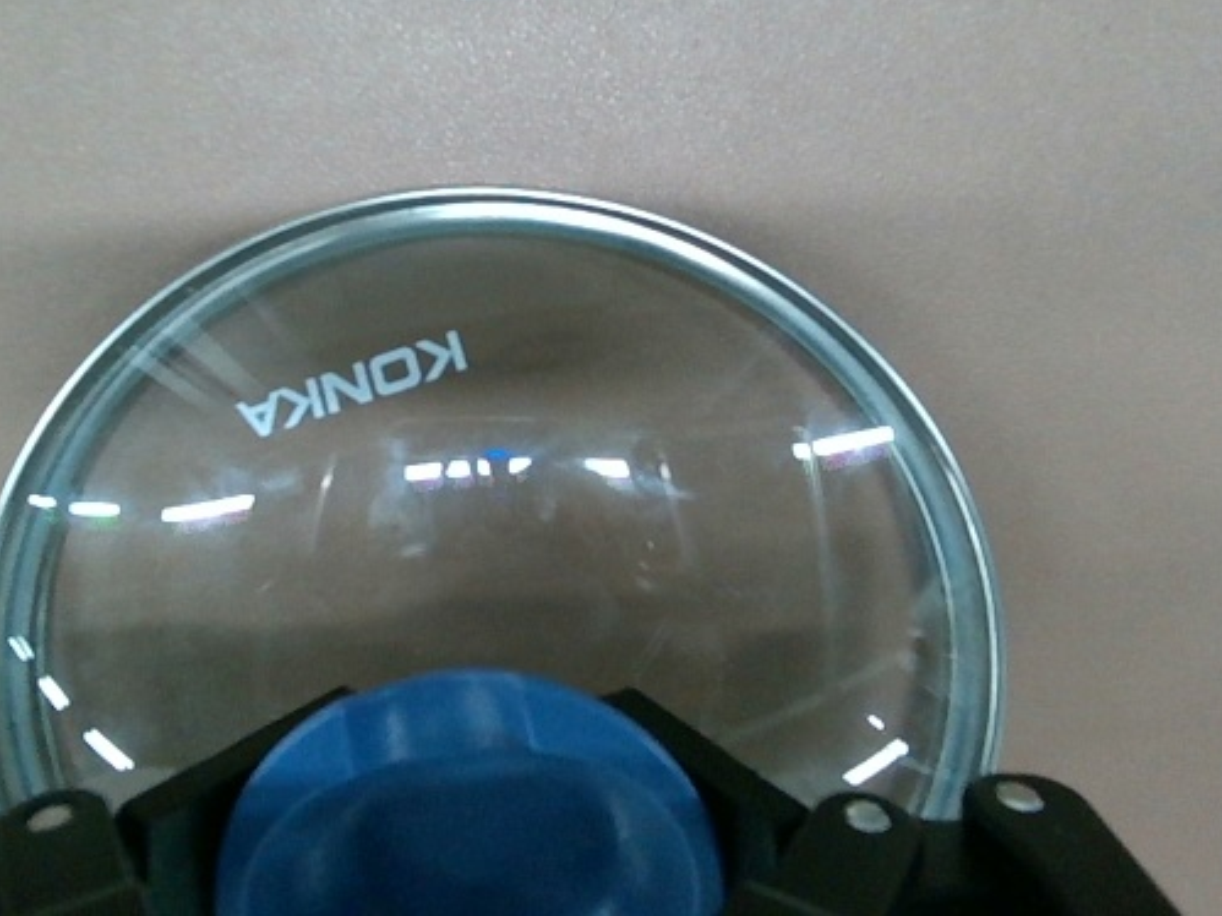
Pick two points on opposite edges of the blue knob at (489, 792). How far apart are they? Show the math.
Real span ≈ 5.4 cm
Opposite edges: (241, 792), (696, 792)
Span in the image = 696 - 241 = 455 px
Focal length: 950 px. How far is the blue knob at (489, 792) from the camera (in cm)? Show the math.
Depth = focal length · real span / span in the image = 950 · 5.4 / 455 = 11.3 cm
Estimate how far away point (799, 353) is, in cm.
16.6
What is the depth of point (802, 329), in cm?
16.4
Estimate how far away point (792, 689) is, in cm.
17.6
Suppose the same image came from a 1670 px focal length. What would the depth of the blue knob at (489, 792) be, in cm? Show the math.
Depth = focal length · real span / span in the image = 1670 · 5.4 / 455 = 19.8 cm
